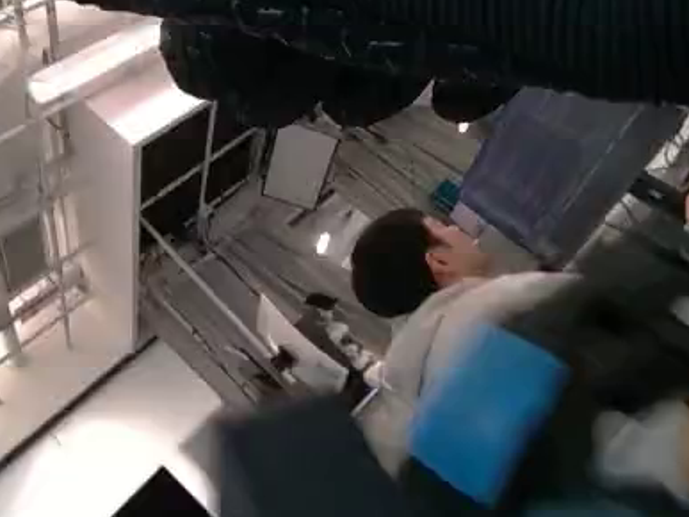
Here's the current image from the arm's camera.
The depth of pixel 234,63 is 0.087 meters.
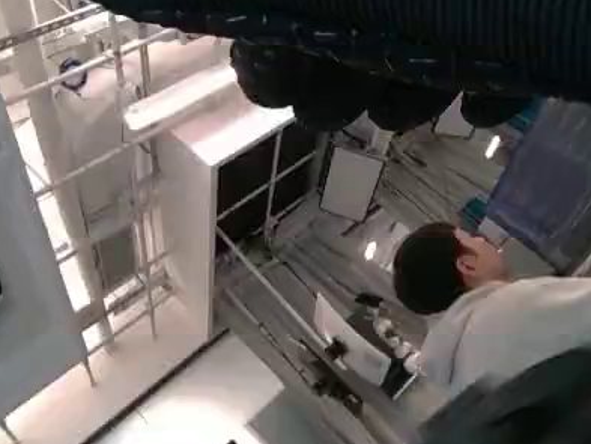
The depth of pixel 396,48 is 0.065 meters.
